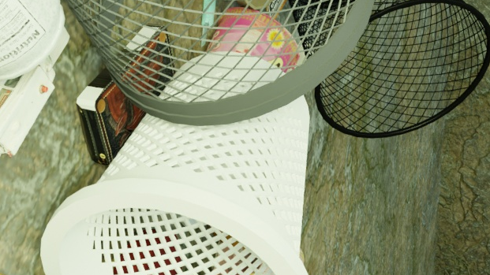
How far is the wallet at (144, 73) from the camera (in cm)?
62.5
